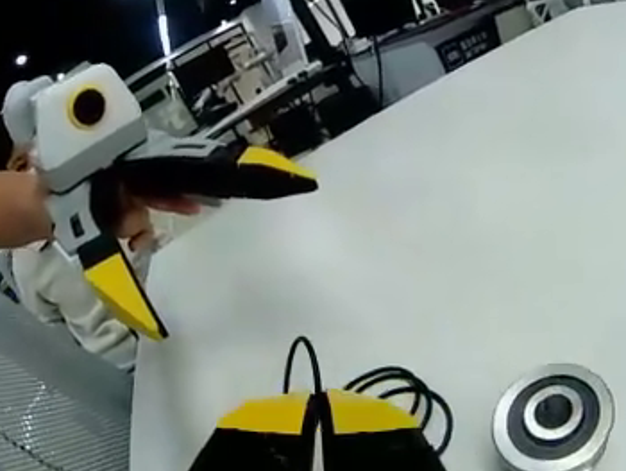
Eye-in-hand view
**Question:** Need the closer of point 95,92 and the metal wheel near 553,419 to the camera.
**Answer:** metal wheel near 553,419

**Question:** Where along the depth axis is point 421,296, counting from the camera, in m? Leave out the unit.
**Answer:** 0.202

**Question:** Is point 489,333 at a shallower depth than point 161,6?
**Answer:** yes

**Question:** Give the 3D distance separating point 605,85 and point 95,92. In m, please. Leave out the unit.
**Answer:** 0.463

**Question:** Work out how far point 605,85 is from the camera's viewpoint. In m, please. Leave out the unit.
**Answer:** 0.293

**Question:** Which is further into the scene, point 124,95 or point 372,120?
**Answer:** point 372,120

